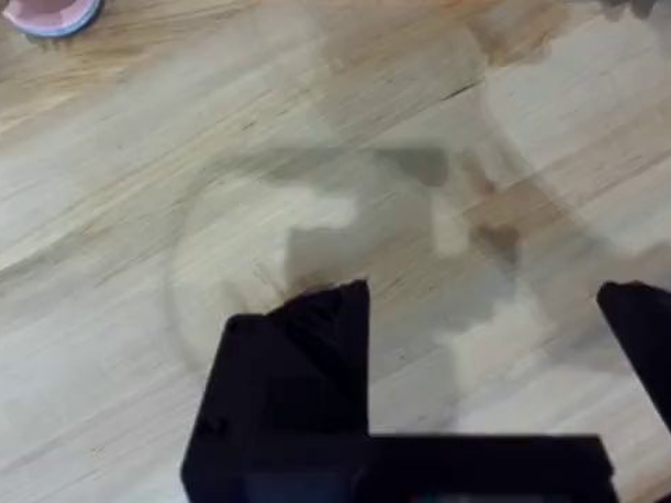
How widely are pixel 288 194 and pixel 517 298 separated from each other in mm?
214

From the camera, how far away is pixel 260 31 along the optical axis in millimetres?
415

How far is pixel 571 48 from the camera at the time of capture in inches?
16.53

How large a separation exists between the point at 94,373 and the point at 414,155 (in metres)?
0.317

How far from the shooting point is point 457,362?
1.418 ft

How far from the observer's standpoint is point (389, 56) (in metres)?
0.418

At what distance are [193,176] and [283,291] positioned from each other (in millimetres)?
117

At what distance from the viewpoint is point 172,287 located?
0.424 meters

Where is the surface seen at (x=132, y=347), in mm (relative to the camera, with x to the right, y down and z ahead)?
(-165, 78, 426)

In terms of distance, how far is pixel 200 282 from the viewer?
42.4 centimetres

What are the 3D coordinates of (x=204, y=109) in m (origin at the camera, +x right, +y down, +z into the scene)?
(-0.104, -0.114, 0.417)

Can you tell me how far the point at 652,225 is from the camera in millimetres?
429

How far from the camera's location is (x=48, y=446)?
0.428 meters

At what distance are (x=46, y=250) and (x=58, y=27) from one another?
171mm

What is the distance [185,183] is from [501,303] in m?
0.282

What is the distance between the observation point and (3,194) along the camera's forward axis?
0.418m

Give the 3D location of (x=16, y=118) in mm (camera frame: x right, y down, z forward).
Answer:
(-248, -104, 415)

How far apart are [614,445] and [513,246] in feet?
0.665
